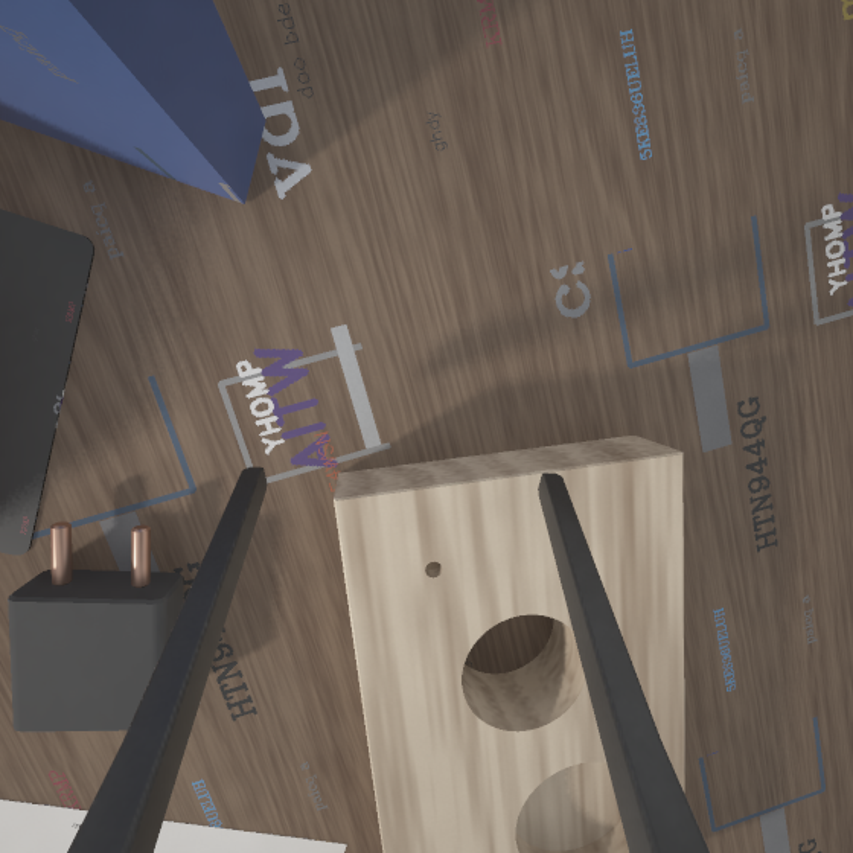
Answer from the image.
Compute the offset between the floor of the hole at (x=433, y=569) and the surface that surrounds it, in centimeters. 0.4
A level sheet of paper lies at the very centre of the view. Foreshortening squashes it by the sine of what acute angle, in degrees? 78
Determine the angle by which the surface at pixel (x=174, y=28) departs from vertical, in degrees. 0
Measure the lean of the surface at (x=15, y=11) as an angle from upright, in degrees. 0
